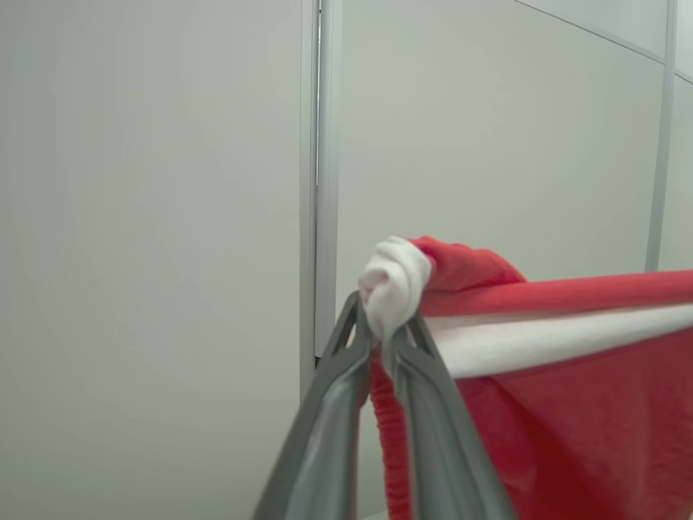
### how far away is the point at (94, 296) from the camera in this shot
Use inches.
22.5

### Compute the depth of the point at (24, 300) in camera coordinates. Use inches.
21.4

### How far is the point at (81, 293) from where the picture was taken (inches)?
22.3

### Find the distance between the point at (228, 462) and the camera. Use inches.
25.9

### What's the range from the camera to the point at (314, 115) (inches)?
25.7

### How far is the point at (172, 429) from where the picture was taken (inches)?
24.5

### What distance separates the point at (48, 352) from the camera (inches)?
21.9

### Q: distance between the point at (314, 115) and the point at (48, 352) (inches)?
22.0

